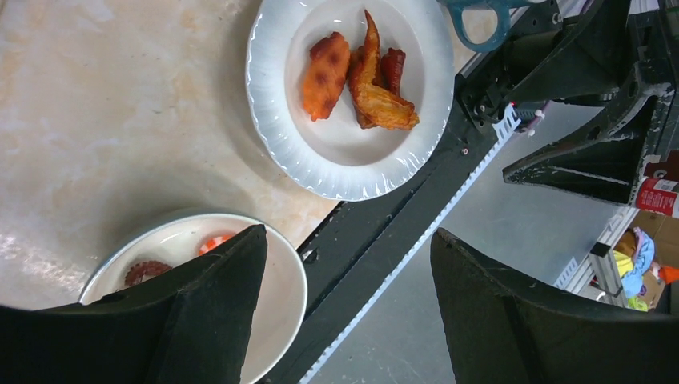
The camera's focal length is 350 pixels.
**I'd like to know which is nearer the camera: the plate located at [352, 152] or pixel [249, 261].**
pixel [249, 261]

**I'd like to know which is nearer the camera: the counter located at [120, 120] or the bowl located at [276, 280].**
counter

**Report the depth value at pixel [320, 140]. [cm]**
31.9

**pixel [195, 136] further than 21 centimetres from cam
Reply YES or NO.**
YES

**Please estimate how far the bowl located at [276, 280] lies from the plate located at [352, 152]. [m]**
0.138

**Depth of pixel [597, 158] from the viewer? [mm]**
217

